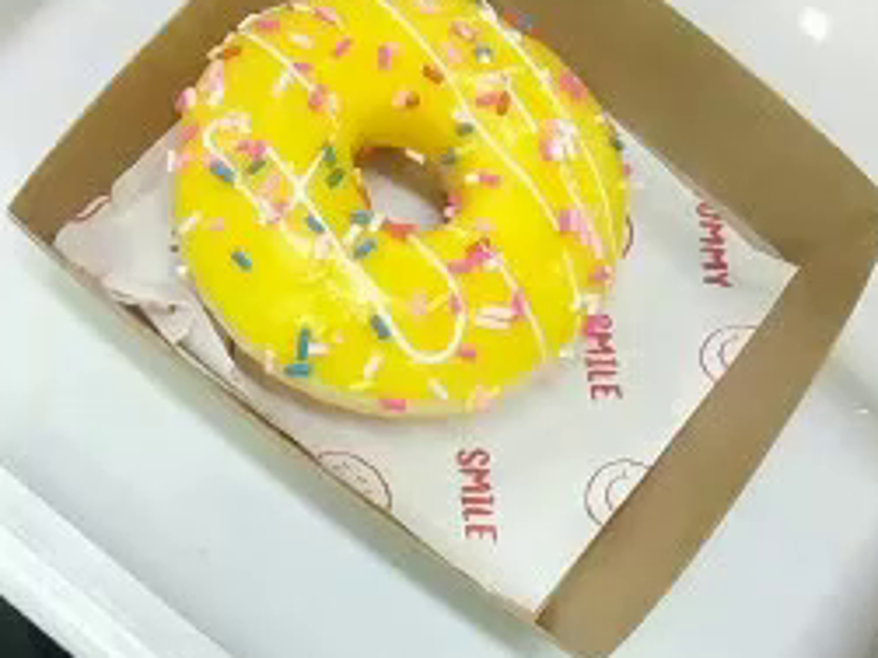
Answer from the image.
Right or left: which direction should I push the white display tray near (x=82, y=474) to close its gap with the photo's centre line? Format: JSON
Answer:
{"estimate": "right"}
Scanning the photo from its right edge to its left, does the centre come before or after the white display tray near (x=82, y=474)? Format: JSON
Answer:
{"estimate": "before"}
